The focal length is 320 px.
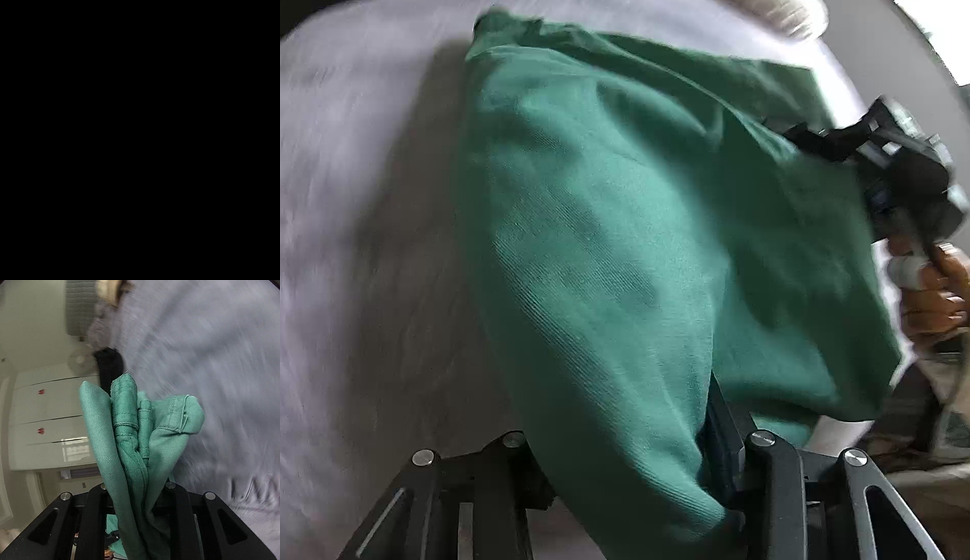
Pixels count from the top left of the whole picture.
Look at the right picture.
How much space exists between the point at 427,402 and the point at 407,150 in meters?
0.159

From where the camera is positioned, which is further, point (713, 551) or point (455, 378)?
point (455, 378)

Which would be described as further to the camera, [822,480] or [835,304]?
[835,304]

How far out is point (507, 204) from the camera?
3.56 inches

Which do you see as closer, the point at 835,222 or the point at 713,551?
the point at 713,551

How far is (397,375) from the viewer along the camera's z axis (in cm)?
13.6

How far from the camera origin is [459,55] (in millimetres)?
192

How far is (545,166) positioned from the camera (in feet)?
0.318

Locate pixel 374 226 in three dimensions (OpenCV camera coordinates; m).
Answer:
(-0.152, -0.035, 0.145)

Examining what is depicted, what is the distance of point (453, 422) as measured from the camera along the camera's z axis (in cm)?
14.1

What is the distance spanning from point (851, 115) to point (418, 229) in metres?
0.825

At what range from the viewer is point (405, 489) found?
1.93 inches

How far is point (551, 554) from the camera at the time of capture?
14.0 centimetres

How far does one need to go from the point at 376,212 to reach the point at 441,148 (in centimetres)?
6.1

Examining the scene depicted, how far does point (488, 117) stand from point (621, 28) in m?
0.269

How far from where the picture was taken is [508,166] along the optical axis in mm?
95

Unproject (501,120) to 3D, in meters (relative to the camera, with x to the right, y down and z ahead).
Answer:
(-0.045, -0.058, 0.098)
